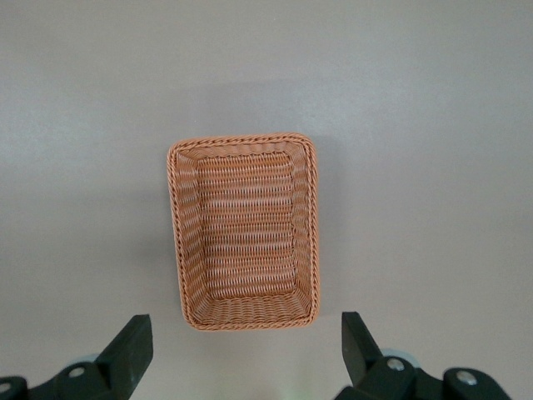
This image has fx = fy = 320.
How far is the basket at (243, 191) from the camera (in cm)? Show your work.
Physical size ≈ 33.4 cm
Edges: (240, 136), (252, 328)
Size in pixels = √((252 - 240)² + (328 - 136)²) = 192 px
Depth = focal length · physical size / size in pixels = 320 · 33.4 / 192 = 55.7 cm
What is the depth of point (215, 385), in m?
0.652
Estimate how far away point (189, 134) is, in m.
0.568
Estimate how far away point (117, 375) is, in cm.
11.5
